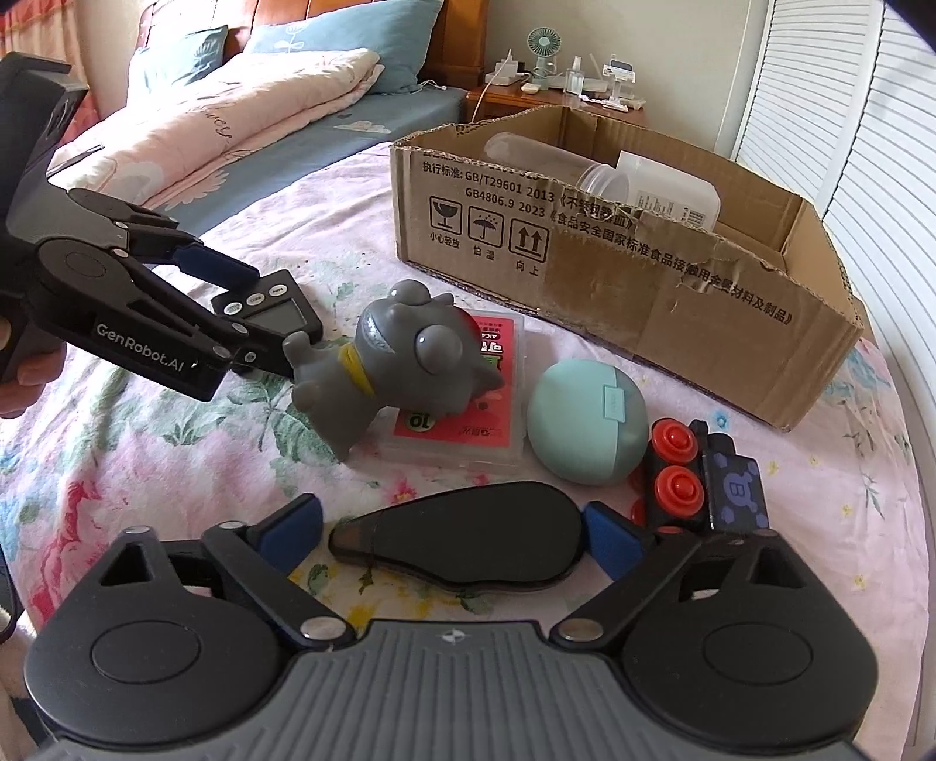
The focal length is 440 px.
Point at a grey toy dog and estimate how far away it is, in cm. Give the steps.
Pixel: (414, 355)
Edges: (300, 411), (476, 325)
Size in pixels = √((476 - 300)² + (411 - 325)²) = 196 px
Actual size ≈ 7.0 cm
Depth = focal length × actual size / size in pixels = 440 × 7.0 / 196 = 15.7 cm
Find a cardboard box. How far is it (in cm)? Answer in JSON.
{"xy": [746, 310], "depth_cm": 15.4}
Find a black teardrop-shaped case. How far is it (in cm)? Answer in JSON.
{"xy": [508, 537], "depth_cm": 13.2}
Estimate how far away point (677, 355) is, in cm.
19.1
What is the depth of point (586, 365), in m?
0.18
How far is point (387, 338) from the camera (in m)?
0.14
